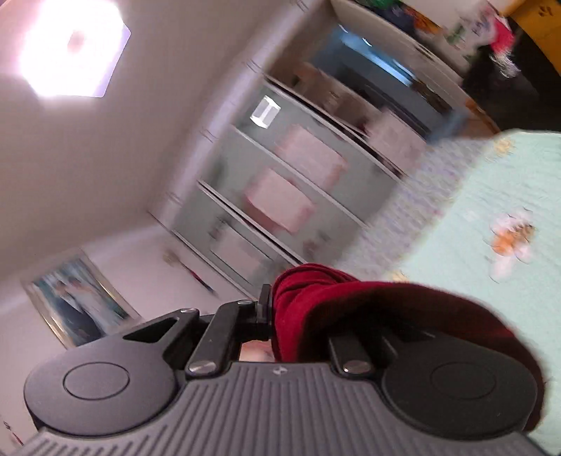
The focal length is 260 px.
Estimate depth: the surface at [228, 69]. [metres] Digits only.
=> 2.18
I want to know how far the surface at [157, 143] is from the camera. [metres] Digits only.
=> 2.23
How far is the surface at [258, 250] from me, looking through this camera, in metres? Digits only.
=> 2.73
